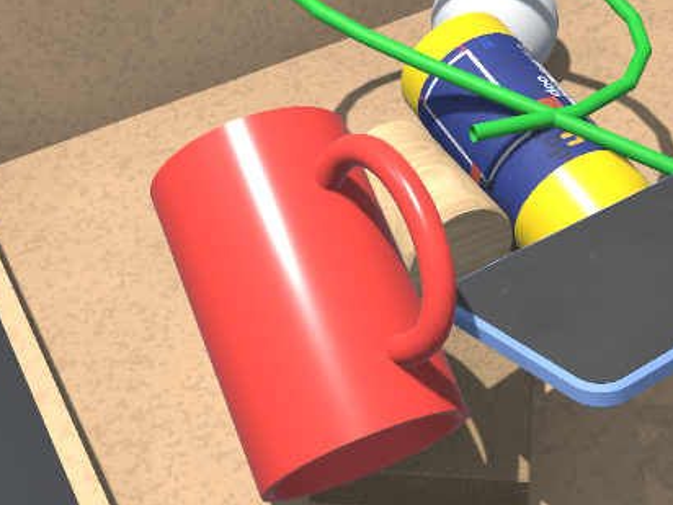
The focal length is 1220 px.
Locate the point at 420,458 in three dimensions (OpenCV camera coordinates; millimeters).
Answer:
(29, 70, 418)

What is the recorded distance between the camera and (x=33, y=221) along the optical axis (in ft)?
1.81

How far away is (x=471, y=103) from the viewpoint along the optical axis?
47.3cm

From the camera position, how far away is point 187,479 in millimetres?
448

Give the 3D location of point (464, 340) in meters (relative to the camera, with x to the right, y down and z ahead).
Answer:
(0.048, 0.033, 0.452)

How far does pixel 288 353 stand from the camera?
361 millimetres

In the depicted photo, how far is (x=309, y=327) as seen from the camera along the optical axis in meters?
0.36

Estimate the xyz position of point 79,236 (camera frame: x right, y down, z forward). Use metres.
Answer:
(-0.113, -0.007, 0.543)

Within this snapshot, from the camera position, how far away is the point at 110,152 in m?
0.58

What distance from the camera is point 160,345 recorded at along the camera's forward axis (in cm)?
49.4

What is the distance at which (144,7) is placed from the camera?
56.3 centimetres

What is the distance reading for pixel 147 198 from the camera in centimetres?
55.6
